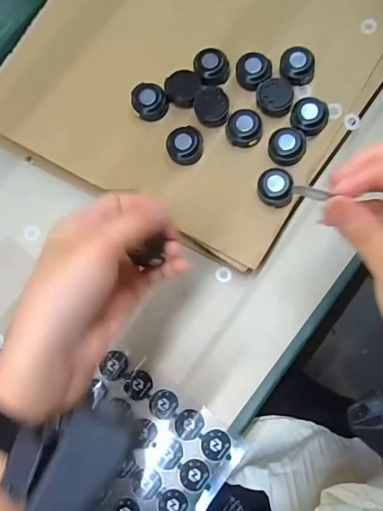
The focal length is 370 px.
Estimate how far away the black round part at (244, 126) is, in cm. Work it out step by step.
Opposite edges: (244, 109), (244, 148)
Physical span: about 3.3 cm
Apparent span = 148 - 109 = 39 px
Depth = focal length * physical span / apparent span = 370 * 3.3 / 39 = 31.3 cm
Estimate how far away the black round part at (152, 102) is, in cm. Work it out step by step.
Opposite edges: (149, 83), (149, 122)
Physical span: about 3.3 cm
Apparent span = 122 - 83 = 39 px
Depth = focal length * physical span / apparent span = 370 * 3.3 / 39 = 31.3 cm
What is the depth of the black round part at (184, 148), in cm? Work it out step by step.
Opposite edges: (187, 125), (187, 166)
Physical span: about 3.4 cm
Apparent span = 166 - 125 = 41 px
Depth = focal length * physical span / apparent span = 370 * 3.4 / 41 = 30.7 cm
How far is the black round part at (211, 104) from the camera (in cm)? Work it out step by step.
Opposite edges: (211, 86), (211, 127)
Physical span: about 3.5 cm
Apparent span = 127 - 86 = 41 px
Depth = focal length * physical span / apparent span = 370 * 3.5 / 41 = 31.6 cm
